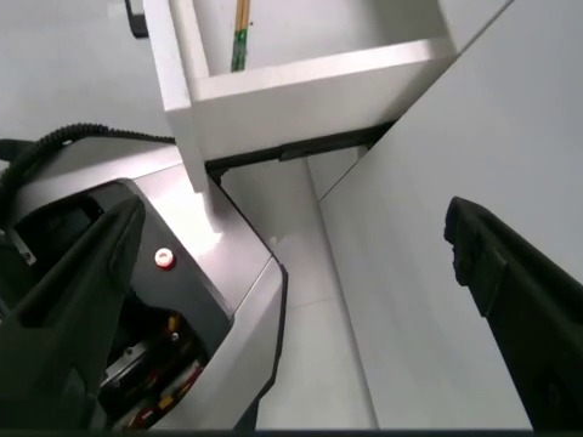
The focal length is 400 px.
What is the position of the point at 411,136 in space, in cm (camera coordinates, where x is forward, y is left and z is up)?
(35.2, -10.4, 7.2)

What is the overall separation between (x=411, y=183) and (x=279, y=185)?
1.349ft

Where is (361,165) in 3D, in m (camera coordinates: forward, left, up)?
(0.471, -0.080, 0.062)

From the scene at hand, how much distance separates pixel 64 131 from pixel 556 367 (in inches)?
24.39

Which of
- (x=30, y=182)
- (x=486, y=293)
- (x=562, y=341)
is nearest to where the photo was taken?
(x=562, y=341)

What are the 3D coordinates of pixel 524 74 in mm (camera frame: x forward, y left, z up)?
(225, -129, 80)

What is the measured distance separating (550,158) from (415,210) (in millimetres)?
154

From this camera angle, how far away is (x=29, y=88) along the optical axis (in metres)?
0.759

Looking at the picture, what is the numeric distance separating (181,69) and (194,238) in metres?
0.301

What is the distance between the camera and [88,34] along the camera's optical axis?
0.784 meters

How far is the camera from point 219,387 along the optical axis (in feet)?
1.623

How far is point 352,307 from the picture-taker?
0.627m

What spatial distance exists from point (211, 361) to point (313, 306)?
0.873 ft

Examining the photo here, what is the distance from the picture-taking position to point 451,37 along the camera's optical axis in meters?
0.277

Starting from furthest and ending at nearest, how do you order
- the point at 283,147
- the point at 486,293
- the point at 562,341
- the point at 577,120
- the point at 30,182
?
1. the point at 30,182
2. the point at 283,147
3. the point at 577,120
4. the point at 486,293
5. the point at 562,341

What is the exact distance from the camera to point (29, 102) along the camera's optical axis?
0.754m

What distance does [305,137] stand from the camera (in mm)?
419

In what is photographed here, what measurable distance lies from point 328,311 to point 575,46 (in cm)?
59.0

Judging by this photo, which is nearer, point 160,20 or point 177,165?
point 160,20

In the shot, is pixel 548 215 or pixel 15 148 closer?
pixel 548 215

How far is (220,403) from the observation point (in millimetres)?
494

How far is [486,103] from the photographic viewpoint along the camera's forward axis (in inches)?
10.10

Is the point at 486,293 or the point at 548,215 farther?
the point at 548,215
